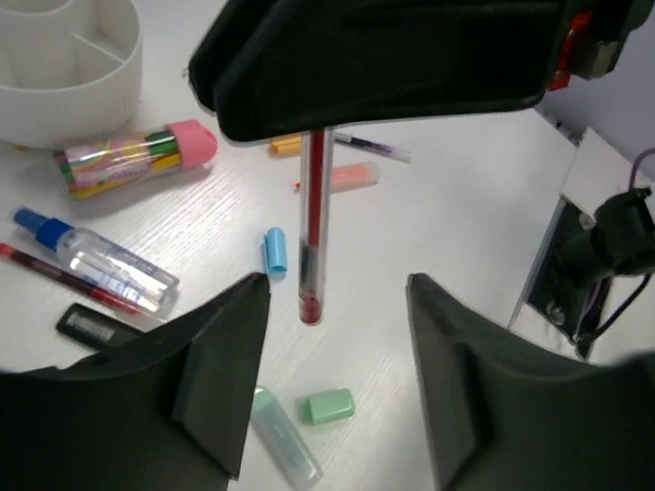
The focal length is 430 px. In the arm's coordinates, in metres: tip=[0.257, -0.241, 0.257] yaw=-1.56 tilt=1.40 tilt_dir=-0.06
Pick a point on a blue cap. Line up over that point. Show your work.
Blue cap: pixel (46, 230)
Spot straight below the gripper: (237, 386)
Gap right in the picture ≈ -0.159 m
Gap up in the picture ≈ 0.100 m
Picture right, in the arm's axes = (cos(yaw), sin(yaw)) = (cos(-1.56), sin(-1.56)) = (0.011, -1.000)
Picture up, in the arm's axes = (-sin(yaw), cos(yaw)) = (1.000, 0.011)
Move = gap right · picture right + gap up · picture up = -0.159 · (0.011, -1.000) + 0.100 · (1.000, 0.011) = (0.098, 0.160) m
Target = tip + move = (0.257, -0.241) + (0.098, 0.160) = (0.355, -0.081) m
Distance to move = √(0.098² + 0.160²) = 0.188 m
Lined up already (within 0.02 m)? 0.188 ≥ 0.02, so no
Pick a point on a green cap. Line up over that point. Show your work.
Green cap: pixel (332, 405)
Spot straight below the gripper: (237, 386)
Gap right in the picture ≈ 0.079 m
Gap up in the picture ≈ -0.013 m
Picture right, in the arm's axes = (cos(yaw), sin(yaw)) = (cos(-1.56), sin(-1.56)) = (0.011, -1.000)
Picture up, in the arm's axes = (-sin(yaw), cos(yaw)) = (1.000, 0.011)
Move = gap right · picture right + gap up · picture up = 0.079 · (0.011, -1.000) + (-0.013) · (1.000, 0.011) = (-0.012, -0.079) m
Target = tip + move = (0.257, -0.241) + (-0.012, -0.079) = (0.245, -0.320) m
Distance to move = √((-0.012)² + (-0.079)²) = 0.080 m
Lined up already (within 0.02 m)? 0.080 ≥ 0.02, so no
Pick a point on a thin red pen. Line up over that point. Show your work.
Thin red pen: pixel (7, 252)
Spot straight below the gripper: (237, 386)
Gap right in the picture ≈ -0.184 m
Gap up in the picture ≈ 0.084 m
Picture right, in the arm's axes = (cos(yaw), sin(yaw)) = (cos(-1.56), sin(-1.56)) = (0.011, -1.000)
Picture up, in the arm's axes = (-sin(yaw), cos(yaw)) = (1.000, 0.011)
Move = gap right · picture right + gap up · picture up = -0.184 · (0.011, -1.000) + 0.084 · (1.000, 0.011) = (0.082, 0.185) m
Target = tip + move = (0.257, -0.241) + (0.082, 0.185) = (0.339, -0.056) m
Distance to move = √(0.082² + 0.185²) = 0.202 m
Lined up already (within 0.02 m)? 0.202 ≥ 0.02, so no
